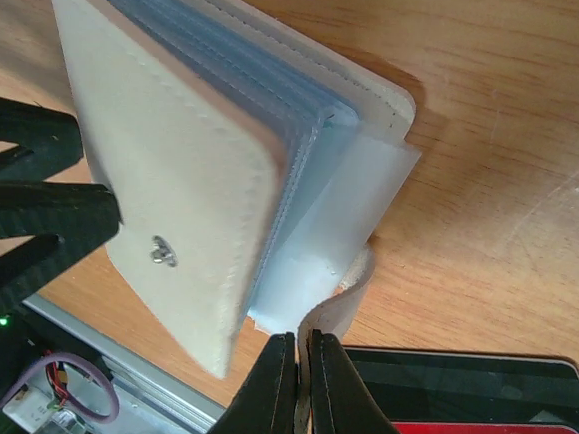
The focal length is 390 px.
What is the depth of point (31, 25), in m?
0.116
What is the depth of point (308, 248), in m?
0.102
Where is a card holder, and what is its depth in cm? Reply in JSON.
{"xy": [250, 152], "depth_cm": 6.2}
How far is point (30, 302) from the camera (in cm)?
33.7
